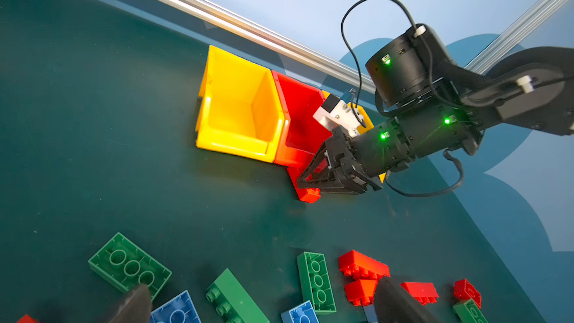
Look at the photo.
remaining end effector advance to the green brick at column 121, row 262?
8.4 centimeters in the pointing direction.

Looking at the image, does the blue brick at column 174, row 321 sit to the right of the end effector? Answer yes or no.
no

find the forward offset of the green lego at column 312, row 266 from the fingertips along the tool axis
About 13.9 centimeters.

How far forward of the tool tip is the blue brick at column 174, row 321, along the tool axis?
Something like 5.4 centimeters.

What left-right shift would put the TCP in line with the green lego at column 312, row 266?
7.4 centimeters right or so.

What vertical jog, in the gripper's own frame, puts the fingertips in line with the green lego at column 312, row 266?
It's 15.5 centimeters down.

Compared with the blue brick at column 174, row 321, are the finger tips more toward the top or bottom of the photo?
The finger tips are nearer the top of the photo than the blue brick at column 174, row 321.

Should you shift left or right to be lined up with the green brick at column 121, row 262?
Left!

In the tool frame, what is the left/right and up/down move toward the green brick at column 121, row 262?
You'd move 12.4 centimeters left and 8.0 centimeters down.

